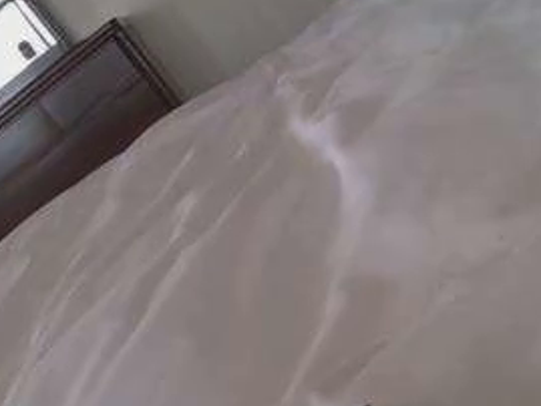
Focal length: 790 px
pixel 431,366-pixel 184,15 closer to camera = pixel 431,366
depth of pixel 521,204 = 299 millimeters
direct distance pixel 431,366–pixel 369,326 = 64 millimeters
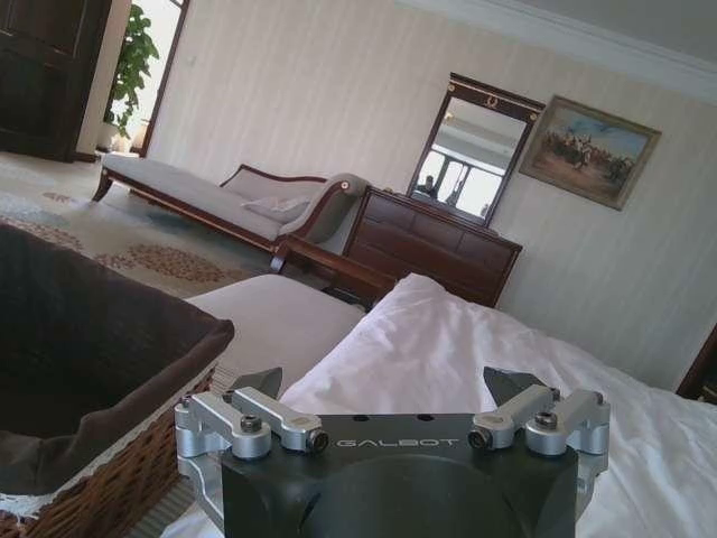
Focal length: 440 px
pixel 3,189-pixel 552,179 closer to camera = pixel 3,189
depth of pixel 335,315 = 1485 millimeters
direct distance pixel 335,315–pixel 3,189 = 2533 millimeters
